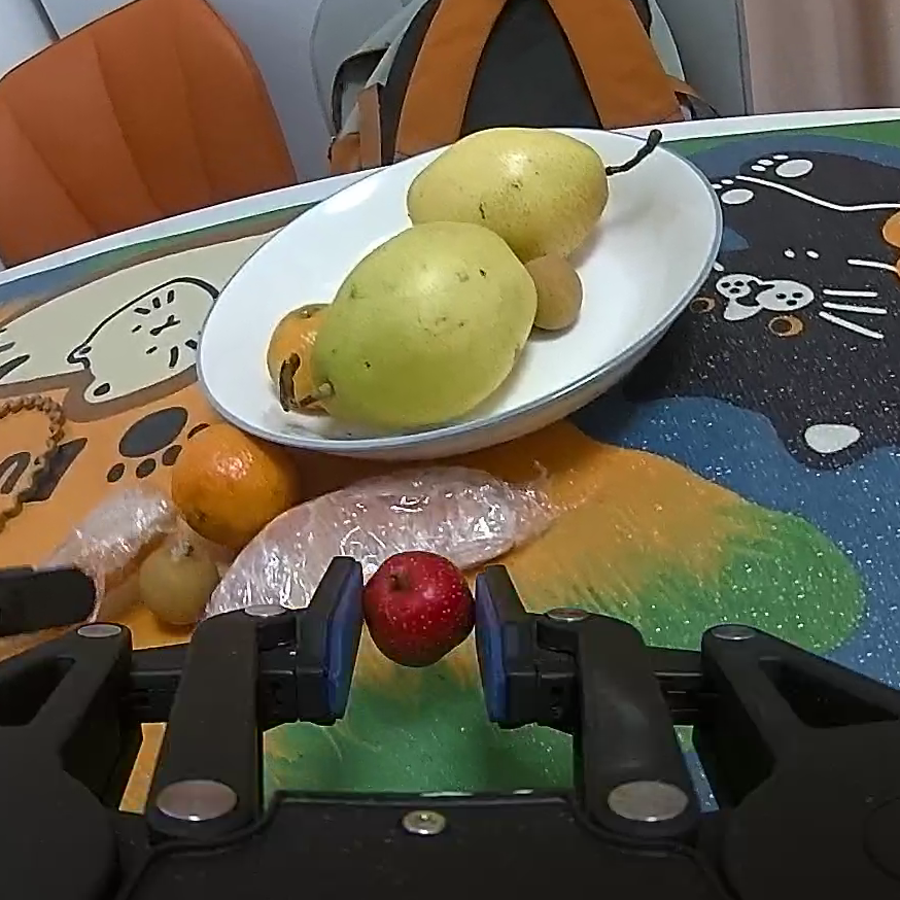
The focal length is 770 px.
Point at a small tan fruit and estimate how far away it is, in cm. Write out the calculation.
Pixel: (558, 288)
Edges: (549, 254), (562, 328)
Size in the image = sqrt((562 - 549)^2 + (328 - 254)^2) = 75 px
Actual size ≈ 2.8 cm
Depth = focal length * actual size / size in the image = 770 * 2.8 / 75 = 28.7 cm
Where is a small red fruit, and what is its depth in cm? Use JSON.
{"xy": [415, 599], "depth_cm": 13.1}
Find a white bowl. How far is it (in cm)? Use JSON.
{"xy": [656, 242], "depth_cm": 27.9}
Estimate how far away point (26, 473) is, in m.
0.349
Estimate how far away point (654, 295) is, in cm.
25.9
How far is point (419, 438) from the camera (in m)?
0.212
